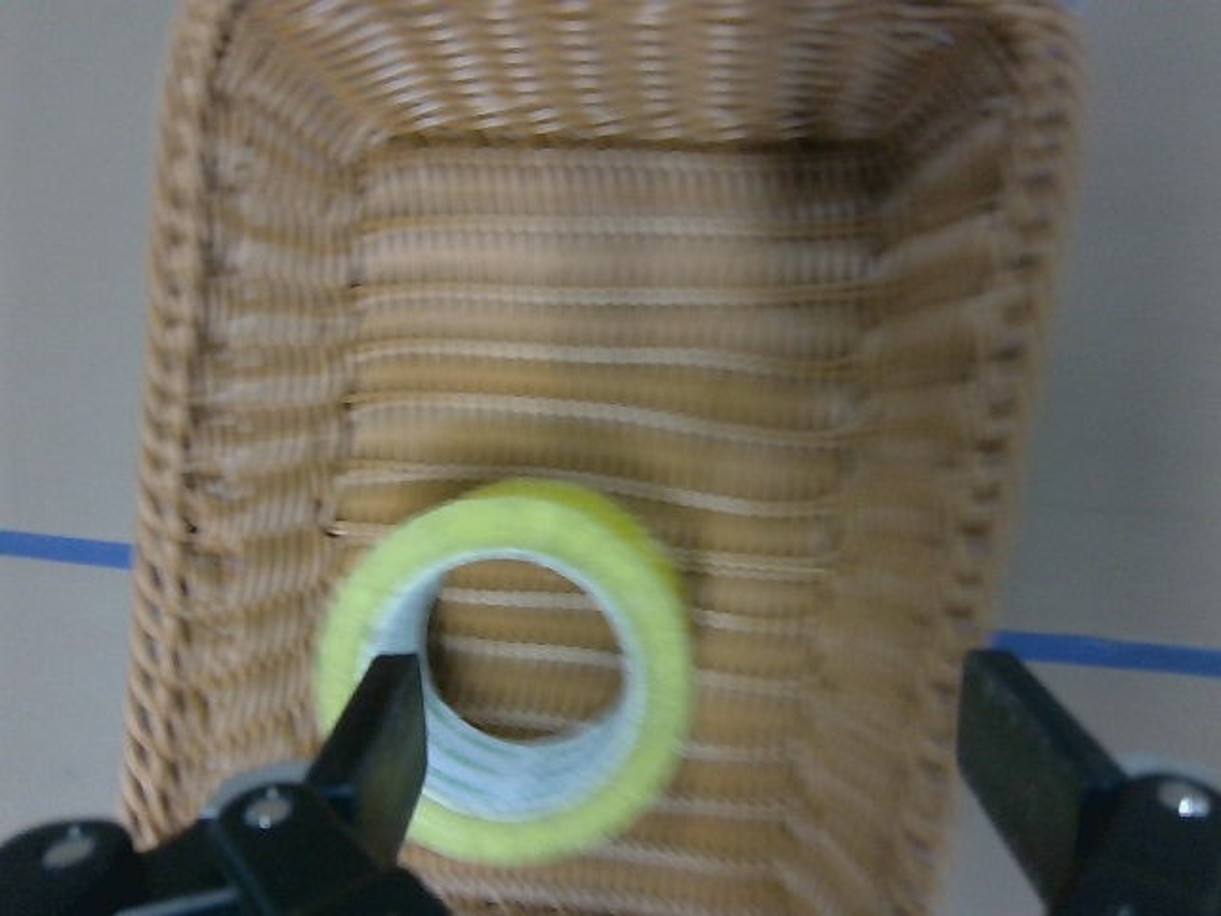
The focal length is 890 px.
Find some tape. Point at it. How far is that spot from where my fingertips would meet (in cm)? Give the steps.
Where the fingertips would meet: at (690, 673), depth ≈ 15.9 cm
Tape: at (502, 802), depth ≈ 28.1 cm
Forward = object depth - fingertip depth = 28.1 - 15.9 = 12.2 cm
Right of the fingertips ≈ -5.0 cm
Down from the fingertips ≈ 7.0 cm
Straight-line distance = √(forward² + right² + down²) = √(12.2² + (-5.0)² + 7.0²) = 14.9 cm
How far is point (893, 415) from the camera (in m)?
0.272
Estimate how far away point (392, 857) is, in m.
0.124
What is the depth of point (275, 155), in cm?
27.2
